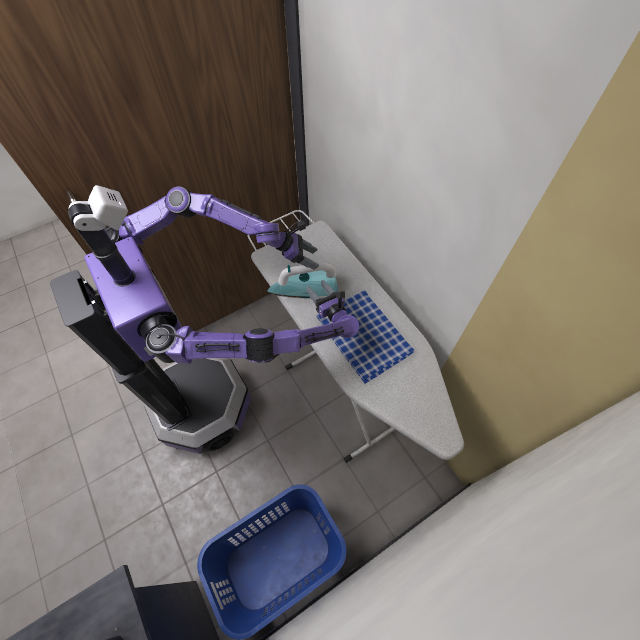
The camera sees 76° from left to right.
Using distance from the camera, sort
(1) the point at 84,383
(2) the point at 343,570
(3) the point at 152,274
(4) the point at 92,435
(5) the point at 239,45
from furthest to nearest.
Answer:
(1) the point at 84,383 → (4) the point at 92,435 → (2) the point at 343,570 → (5) the point at 239,45 → (3) the point at 152,274

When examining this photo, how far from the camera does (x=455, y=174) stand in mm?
1118

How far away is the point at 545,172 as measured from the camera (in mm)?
883

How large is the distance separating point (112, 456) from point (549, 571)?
2.357m

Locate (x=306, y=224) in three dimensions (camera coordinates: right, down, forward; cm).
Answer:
(-7.4, -52.7, 227.2)

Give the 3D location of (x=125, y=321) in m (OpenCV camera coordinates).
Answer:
(-0.583, 0.004, 1.235)

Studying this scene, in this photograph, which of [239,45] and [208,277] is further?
[208,277]

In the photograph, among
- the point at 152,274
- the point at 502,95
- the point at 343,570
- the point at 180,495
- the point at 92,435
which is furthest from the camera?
the point at 92,435

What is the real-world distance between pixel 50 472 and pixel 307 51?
7.670 ft

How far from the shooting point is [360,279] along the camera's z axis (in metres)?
1.696

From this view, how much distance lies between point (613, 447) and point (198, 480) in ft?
6.555

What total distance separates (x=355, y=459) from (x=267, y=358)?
3.861 feet

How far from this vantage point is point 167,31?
1.307 m

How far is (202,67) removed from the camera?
1444 mm

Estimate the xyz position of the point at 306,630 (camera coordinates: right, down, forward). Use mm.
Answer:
(-33, 764, 1013)

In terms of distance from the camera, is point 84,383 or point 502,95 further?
point 84,383

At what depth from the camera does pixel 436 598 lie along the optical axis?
1.473 feet

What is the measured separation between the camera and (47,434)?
89.37 inches

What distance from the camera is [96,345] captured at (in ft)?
4.369

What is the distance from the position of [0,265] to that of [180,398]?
1.916 meters

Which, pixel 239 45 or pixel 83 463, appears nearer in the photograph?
pixel 239 45

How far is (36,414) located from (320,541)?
172.7 cm

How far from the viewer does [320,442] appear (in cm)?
222.8
